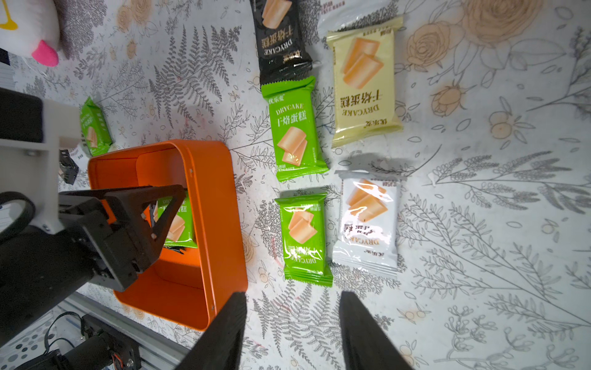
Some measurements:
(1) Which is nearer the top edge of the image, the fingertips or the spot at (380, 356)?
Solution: The fingertips are closer to the top edge than the spot at (380, 356).
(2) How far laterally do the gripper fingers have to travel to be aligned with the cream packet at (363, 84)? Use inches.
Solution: Lining my fingers up with the cream packet at (363, 84) takes a sideways move of 2.0 inches right.
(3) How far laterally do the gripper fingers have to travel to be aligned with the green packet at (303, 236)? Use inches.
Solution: Lining my fingers up with the green packet at (303, 236) takes a sideways move of 0.4 inches right.
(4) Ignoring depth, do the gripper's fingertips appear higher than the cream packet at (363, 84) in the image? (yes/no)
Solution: No.
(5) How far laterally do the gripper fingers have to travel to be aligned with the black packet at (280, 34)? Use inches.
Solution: Lining my fingers up with the black packet at (280, 34) takes a sideways move of 0.5 inches left.
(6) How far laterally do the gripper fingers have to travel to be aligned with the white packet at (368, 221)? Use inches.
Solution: Lining my fingers up with the white packet at (368, 221) takes a sideways move of 2.4 inches right.
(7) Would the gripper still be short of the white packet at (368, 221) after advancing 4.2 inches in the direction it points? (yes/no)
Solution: no
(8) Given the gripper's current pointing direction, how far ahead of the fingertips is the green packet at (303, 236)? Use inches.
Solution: The fingertips would draw even with the green packet at (303, 236) after a forward move of 3.6 inches.
